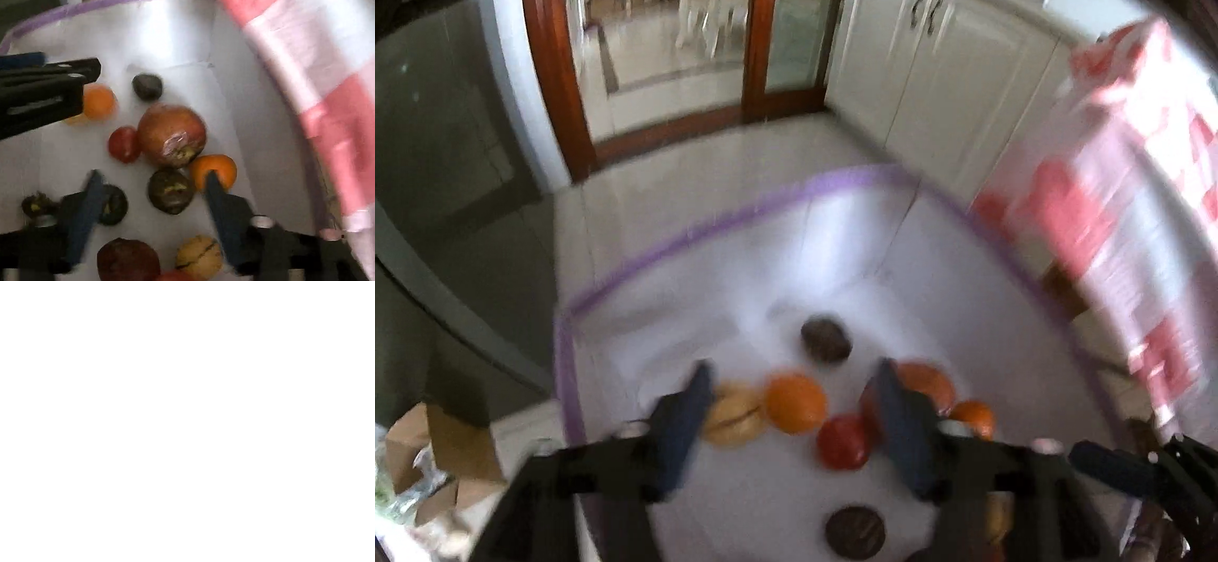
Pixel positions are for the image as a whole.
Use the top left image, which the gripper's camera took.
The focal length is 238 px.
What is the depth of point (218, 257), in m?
0.173
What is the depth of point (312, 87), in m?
0.093
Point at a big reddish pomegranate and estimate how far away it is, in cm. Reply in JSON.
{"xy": [172, 136], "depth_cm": 20.5}
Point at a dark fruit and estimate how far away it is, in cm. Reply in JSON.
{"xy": [171, 190], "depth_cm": 20.7}
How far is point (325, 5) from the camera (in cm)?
8.1
